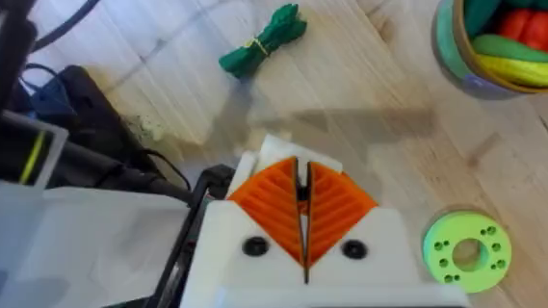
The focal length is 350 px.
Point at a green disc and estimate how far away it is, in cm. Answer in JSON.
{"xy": [461, 225], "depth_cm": 37.5}
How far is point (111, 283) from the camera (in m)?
0.174
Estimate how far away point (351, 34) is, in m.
0.379
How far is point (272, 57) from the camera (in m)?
0.387
